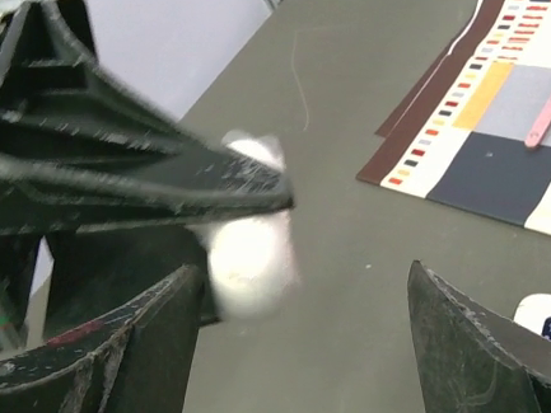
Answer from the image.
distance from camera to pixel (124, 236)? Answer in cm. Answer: 18.4
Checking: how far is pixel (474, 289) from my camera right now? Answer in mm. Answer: 371
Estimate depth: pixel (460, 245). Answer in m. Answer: 0.400
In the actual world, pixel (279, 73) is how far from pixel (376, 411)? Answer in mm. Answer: 492
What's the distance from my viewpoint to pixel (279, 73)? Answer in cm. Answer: 70.5
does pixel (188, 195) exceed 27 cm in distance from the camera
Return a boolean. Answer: false
